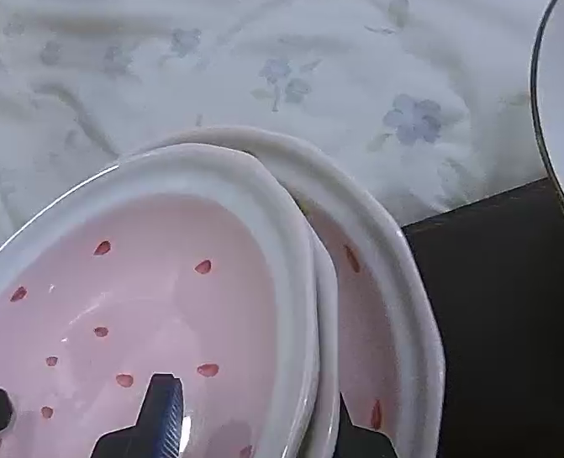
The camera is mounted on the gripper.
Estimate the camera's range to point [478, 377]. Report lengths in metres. Maybe 0.145 m.
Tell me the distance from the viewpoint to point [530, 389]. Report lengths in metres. Looks like 0.135 m.
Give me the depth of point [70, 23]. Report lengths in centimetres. Estimated at 33.9 cm.
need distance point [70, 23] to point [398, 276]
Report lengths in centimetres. They're about 32.1 cm apart.
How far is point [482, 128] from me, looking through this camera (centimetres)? Depth: 17.2 cm.
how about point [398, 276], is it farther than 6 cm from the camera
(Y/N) Y
